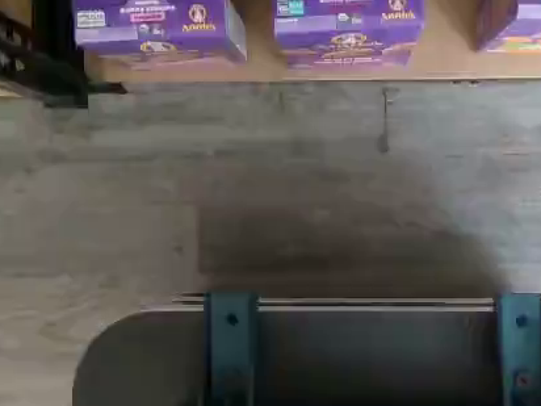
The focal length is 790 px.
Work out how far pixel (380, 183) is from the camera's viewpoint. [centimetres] 97.6
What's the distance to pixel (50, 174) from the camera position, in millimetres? 1016
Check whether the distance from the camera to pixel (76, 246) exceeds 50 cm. yes
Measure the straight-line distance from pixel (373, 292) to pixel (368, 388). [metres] 0.323
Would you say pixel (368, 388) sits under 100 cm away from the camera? yes
